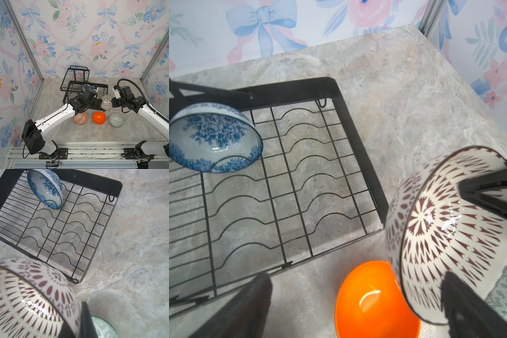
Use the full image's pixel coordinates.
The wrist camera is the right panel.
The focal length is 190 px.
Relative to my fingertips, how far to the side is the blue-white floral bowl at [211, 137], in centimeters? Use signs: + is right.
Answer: -23.2
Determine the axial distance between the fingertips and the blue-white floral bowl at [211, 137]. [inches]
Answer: 9.5
